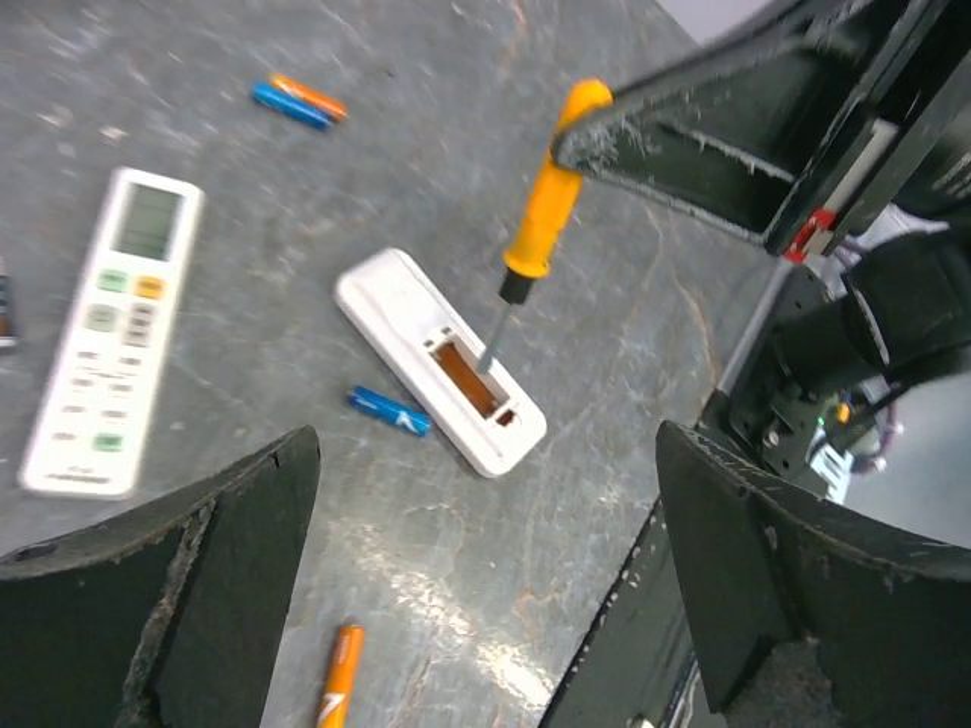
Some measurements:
Operator: Is the screwdriver @ (557, 185) left or right of the gripper, and by how much (inches)?
Robot: right by 1.0 in
Operator: In image terms, is the white remote control @ (85, 446) left of the end effector? (yes/no)
Robot: yes
